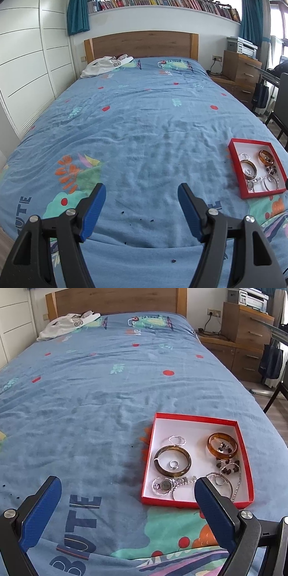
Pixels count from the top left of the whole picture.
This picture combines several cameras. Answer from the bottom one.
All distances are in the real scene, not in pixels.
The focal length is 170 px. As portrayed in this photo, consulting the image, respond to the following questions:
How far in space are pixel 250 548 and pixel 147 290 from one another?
1.99 metres

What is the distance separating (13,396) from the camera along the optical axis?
0.52 metres

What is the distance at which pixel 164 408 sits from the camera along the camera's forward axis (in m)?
0.46

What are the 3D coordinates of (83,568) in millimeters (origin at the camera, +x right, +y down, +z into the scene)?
(-89, 218, 197)

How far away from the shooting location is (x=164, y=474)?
1.072 ft

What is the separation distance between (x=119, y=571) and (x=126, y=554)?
33 mm

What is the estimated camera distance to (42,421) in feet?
1.40

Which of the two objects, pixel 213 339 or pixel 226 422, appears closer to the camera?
pixel 226 422

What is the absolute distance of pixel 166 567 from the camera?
0.19 m

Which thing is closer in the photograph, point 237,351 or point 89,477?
point 89,477

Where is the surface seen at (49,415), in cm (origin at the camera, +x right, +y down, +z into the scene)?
(-27.1, -4.6, 44.3)

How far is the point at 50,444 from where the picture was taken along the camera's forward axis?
14.69 inches

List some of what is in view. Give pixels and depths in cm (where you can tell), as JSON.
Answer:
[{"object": "headboard", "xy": [118, 296], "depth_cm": 138.0}, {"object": "tray", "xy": [244, 459], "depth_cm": 31.0}, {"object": "garment", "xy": [68, 323], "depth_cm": 122.4}, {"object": "bed", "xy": [96, 395], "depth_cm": 50.3}, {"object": "small ring", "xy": [173, 464]}]

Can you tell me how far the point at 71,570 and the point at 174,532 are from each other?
0.598 feet

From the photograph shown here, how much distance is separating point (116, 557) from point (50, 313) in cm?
223.7

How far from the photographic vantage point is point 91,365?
678mm

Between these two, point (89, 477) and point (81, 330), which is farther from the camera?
point (81, 330)

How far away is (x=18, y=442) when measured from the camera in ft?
1.23
